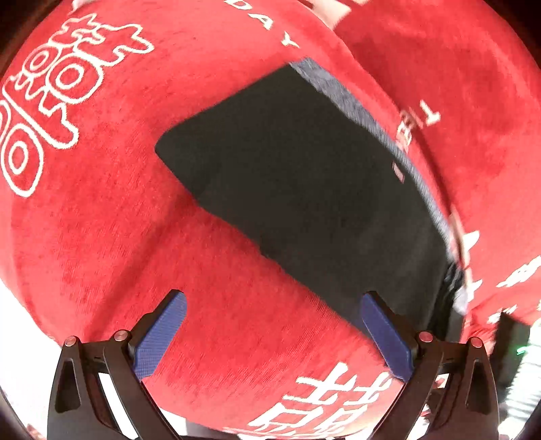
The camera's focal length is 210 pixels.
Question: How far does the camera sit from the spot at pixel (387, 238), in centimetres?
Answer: 21.0 cm.

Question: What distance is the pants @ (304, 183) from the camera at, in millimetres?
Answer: 179 mm.

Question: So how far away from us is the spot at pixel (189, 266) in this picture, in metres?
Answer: 0.154 m.

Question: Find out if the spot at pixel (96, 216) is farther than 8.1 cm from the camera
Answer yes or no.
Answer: Yes.

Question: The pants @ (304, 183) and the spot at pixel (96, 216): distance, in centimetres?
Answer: 17.6 cm.

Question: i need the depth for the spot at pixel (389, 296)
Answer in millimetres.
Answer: 215 mm.

